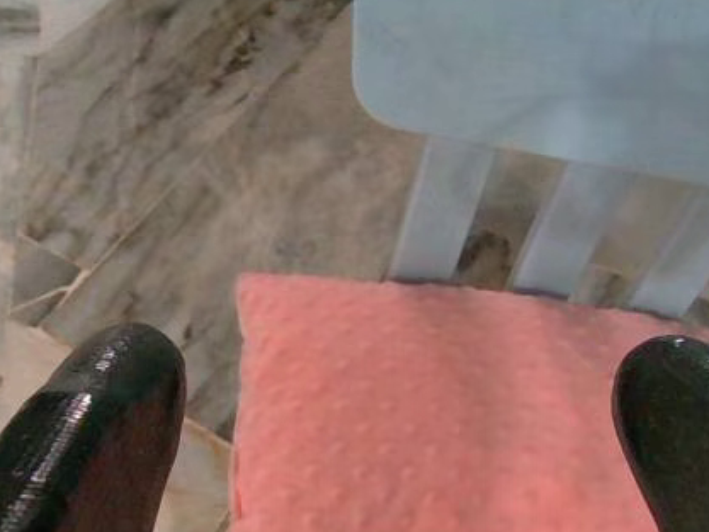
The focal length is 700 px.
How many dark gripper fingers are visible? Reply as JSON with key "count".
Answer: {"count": 2}
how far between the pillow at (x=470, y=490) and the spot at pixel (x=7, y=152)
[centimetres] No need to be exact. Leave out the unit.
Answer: 80
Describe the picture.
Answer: Two dark gripper fingers are positioned either side of a pink, dotted cushion lying against a pale blue plastic chair on a marble-patterned tiled floor.
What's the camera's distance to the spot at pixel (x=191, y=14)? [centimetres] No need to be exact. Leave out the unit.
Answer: 110
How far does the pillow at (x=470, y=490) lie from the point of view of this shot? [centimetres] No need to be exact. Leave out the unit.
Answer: 39
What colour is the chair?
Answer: Light blue
